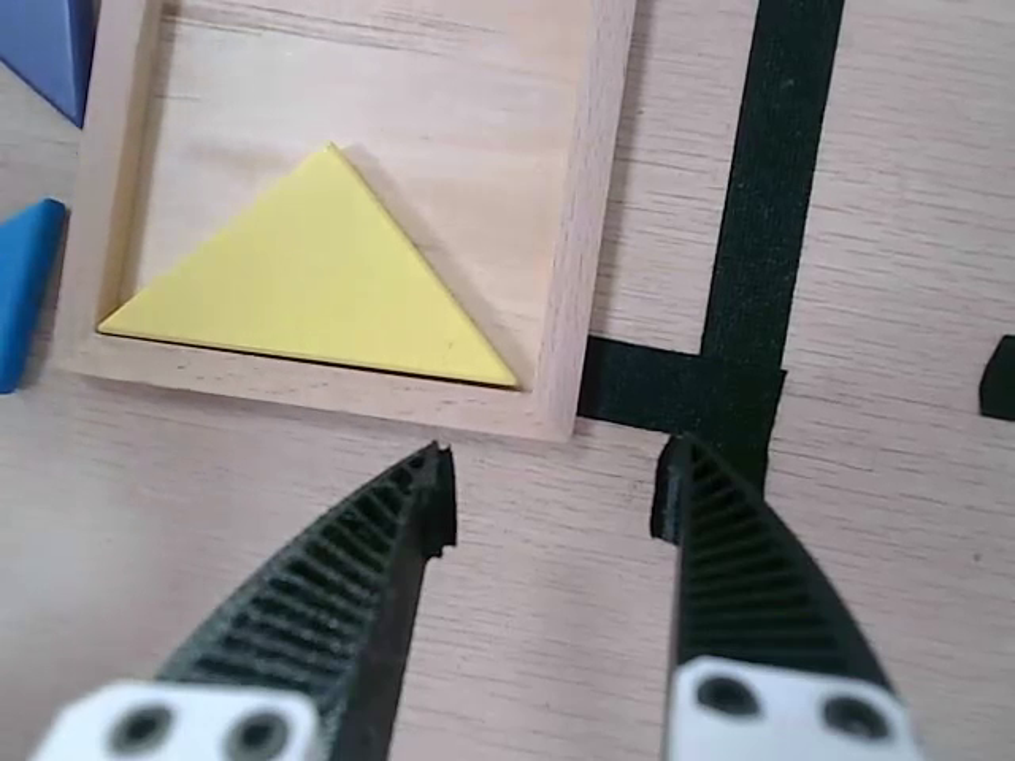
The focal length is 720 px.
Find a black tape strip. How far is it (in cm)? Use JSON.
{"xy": [999, 379], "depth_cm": 16.1}
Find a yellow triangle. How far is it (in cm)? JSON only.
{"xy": [311, 276], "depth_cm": 16.0}
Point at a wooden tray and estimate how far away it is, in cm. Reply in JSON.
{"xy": [473, 110], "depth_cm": 16.7}
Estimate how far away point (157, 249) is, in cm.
17.1
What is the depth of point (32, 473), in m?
0.175
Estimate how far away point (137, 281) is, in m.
0.171
